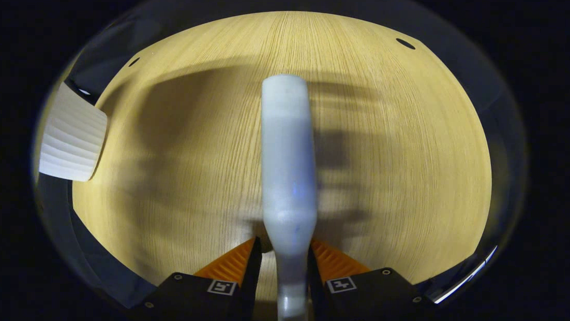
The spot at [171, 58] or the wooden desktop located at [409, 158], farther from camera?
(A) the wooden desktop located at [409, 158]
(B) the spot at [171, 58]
B
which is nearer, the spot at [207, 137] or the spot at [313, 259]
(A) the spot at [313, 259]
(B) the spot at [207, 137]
A
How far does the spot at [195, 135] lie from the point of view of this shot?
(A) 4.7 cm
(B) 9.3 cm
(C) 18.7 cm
C
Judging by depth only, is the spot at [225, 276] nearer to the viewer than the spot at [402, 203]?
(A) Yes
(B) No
A
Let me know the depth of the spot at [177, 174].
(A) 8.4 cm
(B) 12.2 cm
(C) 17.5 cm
C
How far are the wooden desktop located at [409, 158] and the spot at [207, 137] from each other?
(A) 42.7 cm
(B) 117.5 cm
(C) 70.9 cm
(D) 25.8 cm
D
